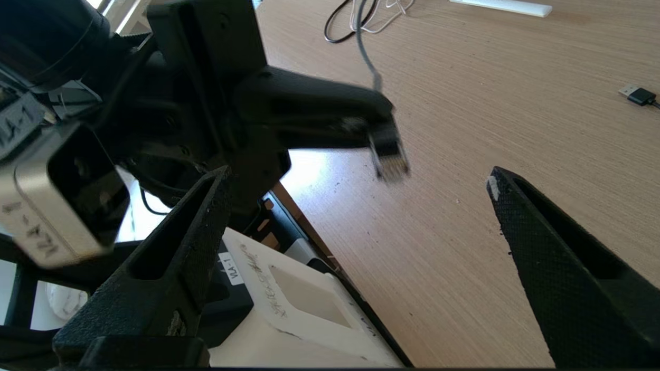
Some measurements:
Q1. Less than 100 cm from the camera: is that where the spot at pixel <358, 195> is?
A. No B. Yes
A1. B. Yes

